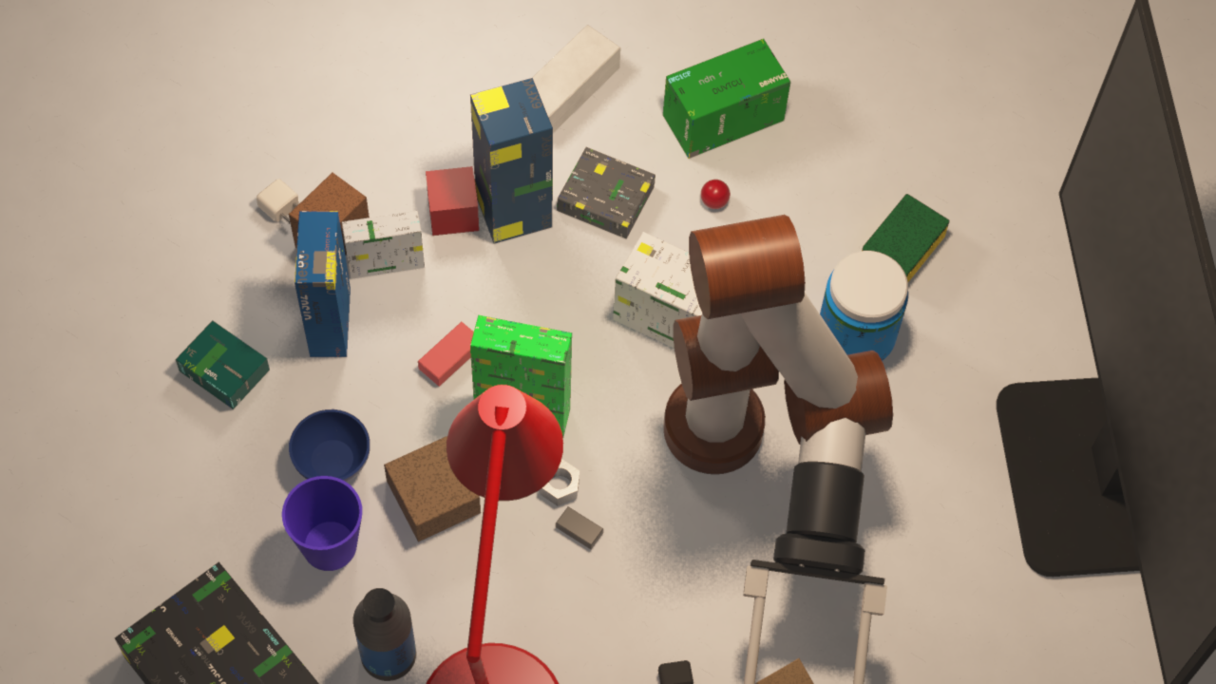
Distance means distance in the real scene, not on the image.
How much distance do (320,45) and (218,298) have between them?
34.9 cm

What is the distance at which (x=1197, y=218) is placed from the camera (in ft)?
6.10

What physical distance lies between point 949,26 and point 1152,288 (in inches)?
24.77

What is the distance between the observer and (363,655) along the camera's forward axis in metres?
2.08

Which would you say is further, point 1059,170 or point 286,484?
point 1059,170

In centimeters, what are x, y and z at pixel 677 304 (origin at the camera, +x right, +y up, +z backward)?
(7.2, 3.9, -222.3)

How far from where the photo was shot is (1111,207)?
6.866 ft

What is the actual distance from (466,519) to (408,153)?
45.4 cm

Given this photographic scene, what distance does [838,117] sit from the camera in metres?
2.45

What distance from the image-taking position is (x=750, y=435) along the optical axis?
2.22 m

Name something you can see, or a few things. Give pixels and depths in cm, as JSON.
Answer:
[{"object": "block", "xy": [576, 73], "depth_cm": 241.7}, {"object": "plug", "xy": [277, 200], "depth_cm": 235.0}]

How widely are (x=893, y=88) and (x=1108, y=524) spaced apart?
1.896 ft

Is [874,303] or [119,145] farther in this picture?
[119,145]

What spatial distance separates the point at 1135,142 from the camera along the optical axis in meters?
2.01

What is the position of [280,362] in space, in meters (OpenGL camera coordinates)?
(-0.349, -0.022, -2.283)

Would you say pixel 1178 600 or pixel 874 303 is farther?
pixel 874 303

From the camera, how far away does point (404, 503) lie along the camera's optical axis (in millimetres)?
2165

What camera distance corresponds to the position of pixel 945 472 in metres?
2.24
